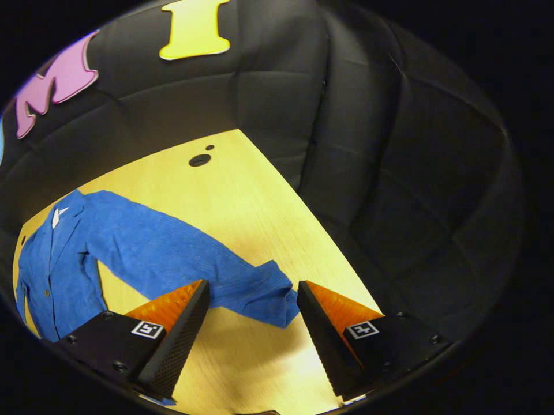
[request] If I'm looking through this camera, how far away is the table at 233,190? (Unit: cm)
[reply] Roughly 31.7 centimetres from the viewpoint.
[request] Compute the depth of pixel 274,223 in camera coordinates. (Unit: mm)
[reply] The depth is 265 millimetres.
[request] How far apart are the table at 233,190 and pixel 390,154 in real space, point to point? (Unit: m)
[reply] It comes to 0.444 metres.
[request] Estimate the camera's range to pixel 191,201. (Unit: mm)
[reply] Looks like 297 millimetres.
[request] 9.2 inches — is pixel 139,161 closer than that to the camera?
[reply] nope
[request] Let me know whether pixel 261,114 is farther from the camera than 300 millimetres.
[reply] yep
